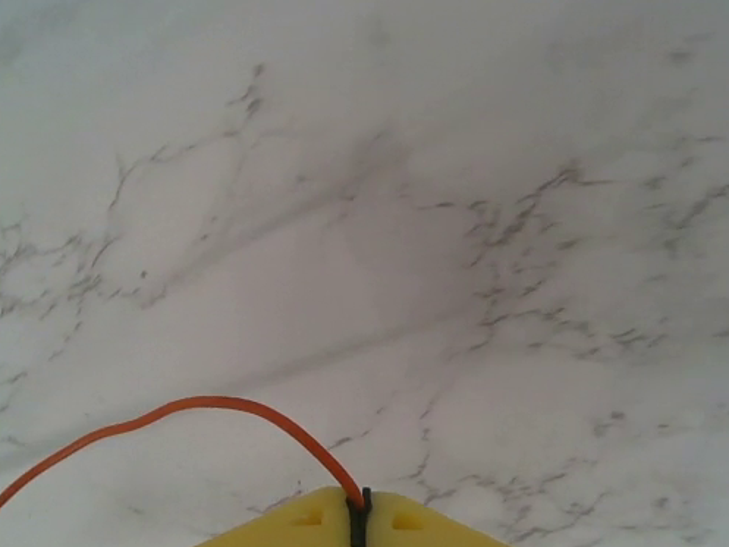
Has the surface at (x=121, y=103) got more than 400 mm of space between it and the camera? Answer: No.
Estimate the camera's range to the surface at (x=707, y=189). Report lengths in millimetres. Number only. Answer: 136
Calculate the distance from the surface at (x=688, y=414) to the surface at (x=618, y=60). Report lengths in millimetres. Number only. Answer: 86
